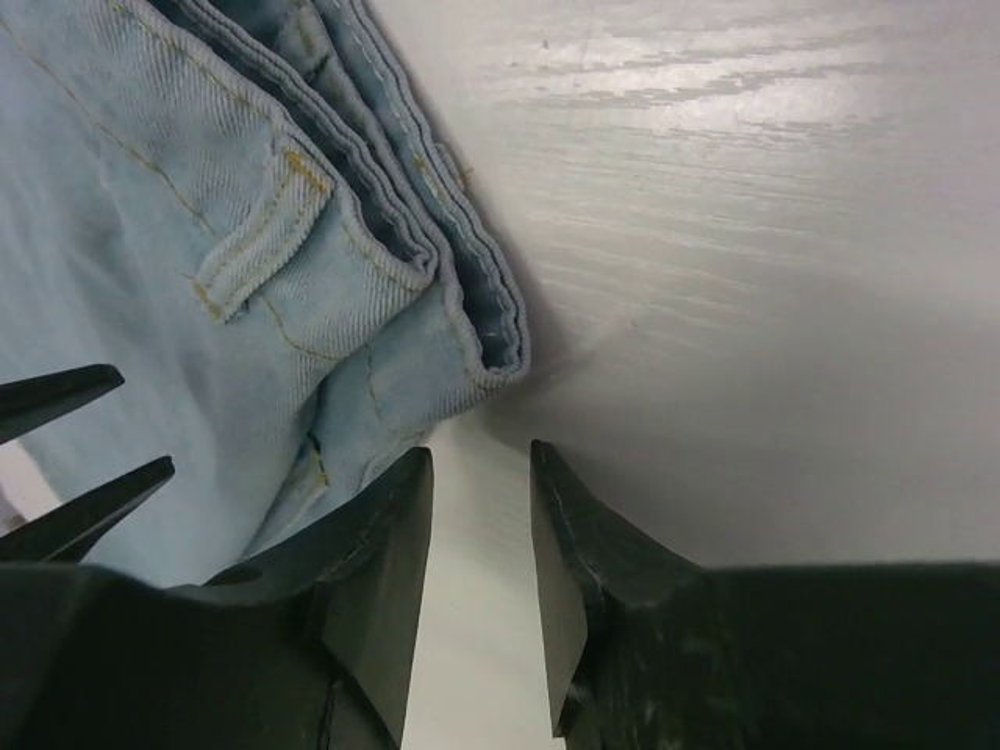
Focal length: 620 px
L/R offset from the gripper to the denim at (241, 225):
left by 5.5 cm
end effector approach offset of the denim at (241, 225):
3.7 cm
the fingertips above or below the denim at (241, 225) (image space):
below
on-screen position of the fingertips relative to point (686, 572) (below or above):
above
